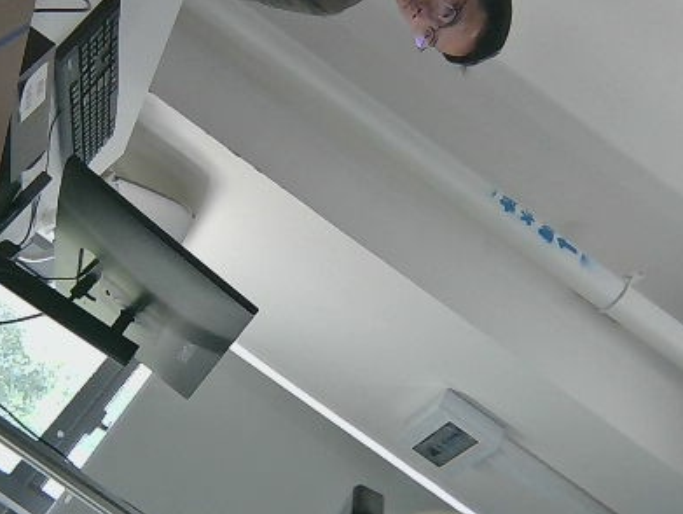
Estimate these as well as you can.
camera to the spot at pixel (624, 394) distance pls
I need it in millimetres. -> Approximately 2593 millimetres
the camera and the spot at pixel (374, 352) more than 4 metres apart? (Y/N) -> N
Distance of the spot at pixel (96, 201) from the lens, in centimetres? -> Approximately 105.8 centimetres
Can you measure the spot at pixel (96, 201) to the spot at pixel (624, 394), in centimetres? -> Approximately 201.3 centimetres
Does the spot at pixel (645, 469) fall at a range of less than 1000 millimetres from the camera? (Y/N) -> N
